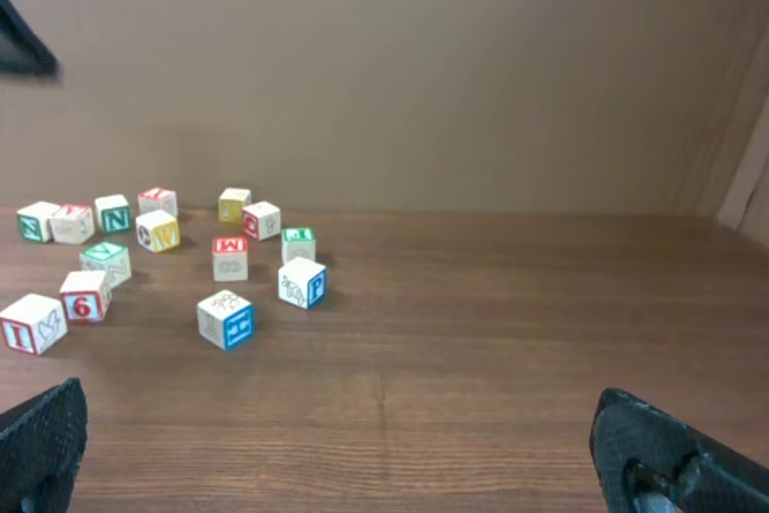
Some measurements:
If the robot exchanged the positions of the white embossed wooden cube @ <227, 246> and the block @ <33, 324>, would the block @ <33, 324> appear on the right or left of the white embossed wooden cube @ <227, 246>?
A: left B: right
B

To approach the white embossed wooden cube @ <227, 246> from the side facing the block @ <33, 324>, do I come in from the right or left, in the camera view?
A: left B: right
A

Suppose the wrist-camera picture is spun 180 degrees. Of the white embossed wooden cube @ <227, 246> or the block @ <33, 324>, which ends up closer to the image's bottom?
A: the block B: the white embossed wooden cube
B

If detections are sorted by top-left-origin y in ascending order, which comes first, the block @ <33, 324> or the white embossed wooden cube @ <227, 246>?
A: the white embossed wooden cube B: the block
A

